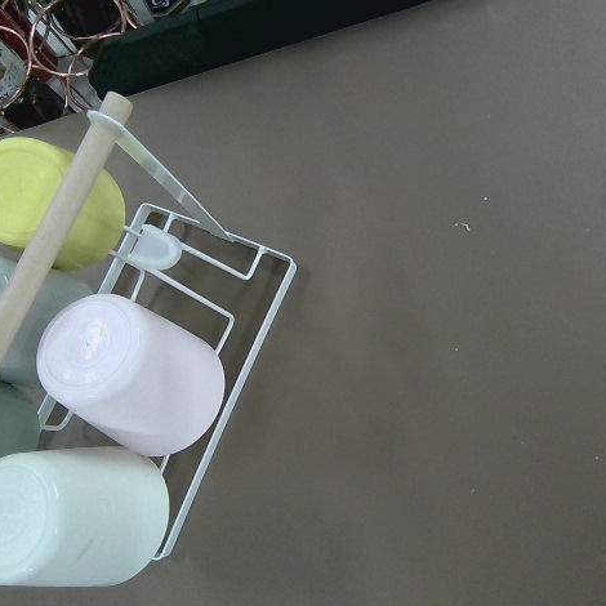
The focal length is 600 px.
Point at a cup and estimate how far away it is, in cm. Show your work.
Pixel: (57, 516)
Endpoints: (62, 450), (62, 586)
Apparent size = 586 - 450 = 136 px
Real size ≈ 6.3 cm
Depth = focal length * real size / apparent size = 600 * 6.3 / 136 = 27.8 cm
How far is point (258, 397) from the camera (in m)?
0.433
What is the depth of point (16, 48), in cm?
51.6
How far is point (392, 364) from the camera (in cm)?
42.6
